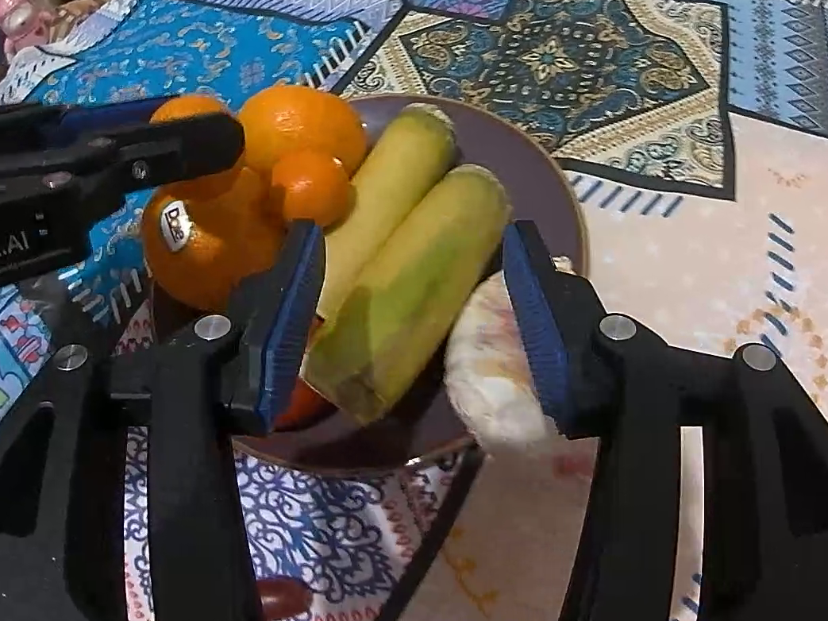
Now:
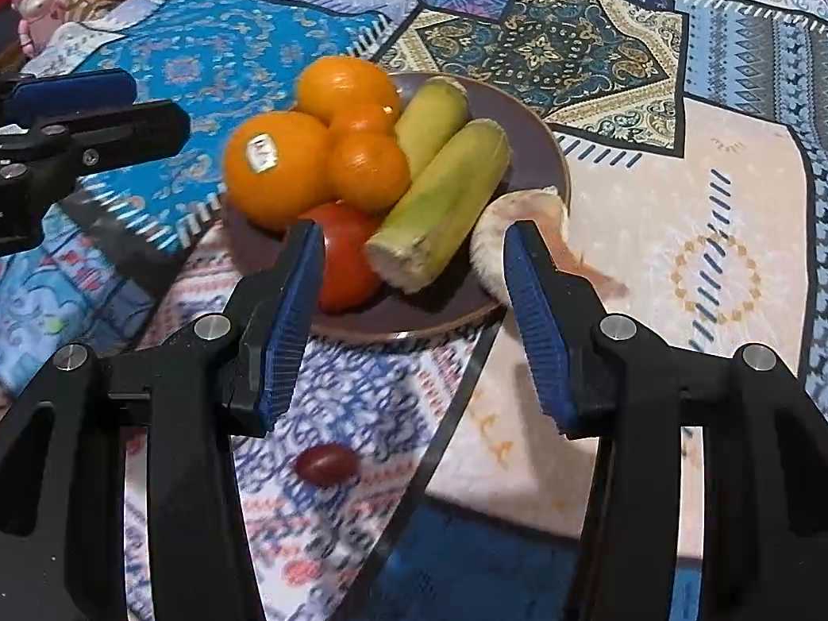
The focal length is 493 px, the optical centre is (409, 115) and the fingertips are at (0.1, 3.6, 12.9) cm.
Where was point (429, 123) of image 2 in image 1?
[400, 173]
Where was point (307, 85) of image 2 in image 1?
[248, 126]
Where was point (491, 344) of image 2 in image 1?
[473, 474]
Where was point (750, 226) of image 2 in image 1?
[817, 290]
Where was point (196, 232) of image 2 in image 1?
[128, 305]
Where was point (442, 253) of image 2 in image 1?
[403, 377]
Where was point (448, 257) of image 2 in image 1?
[412, 379]
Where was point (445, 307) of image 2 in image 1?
[415, 429]
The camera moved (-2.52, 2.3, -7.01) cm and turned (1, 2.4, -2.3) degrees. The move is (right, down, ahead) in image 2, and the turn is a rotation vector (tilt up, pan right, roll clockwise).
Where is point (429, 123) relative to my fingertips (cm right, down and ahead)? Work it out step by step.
In image 1: (400, 173)
Lens distortion: small
With the camera's turn undone = (400, 173) rotated by (-1, -2.4, 2.3) degrees = (377, 181)
Disparity in y = 181 - 123 = 58 px
Pixels from centre = 181 - 115 = 66 px
Depth = (focal length × move down - pixels from centre × move ahead) / disparity = (493 × 2.3 - 66 × (-7.01)) / 58 = (1133.9 - (-462.66)) / 58 = 1596.56 / 58 = 27.5 cm
Right of the camera = (x - centre x) × depth / focal length = (429 - 409) × 27.5 / 493 = 1.1 cm
Down from the camera = (y - centre y) × depth / focal length = (123 - 115) × 27.5 / 493 = 0.4 cm
Offset = (right, down, depth) - fingertips = (1.1, 0.4, 27.5) - (0.1, 3.6, 12.9) = (1.0, -3.2, 14.6) cm
Between the fingers? no
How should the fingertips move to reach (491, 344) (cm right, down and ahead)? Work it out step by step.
In image 1: (473, 474)
Lens distortion: too large to triangulate
Depth ≈ 20.8 cm
Right of the camera ≈ 3.8 cm
Down from the camera ≈ 10.6 cm
Offset = (right, down, depth) - fingertips = (3.8, 10.6, 20.8) - (0.1, 3.6, 12.9) = (3.7, 7.0, 7.9) cm
Between the fingers? no
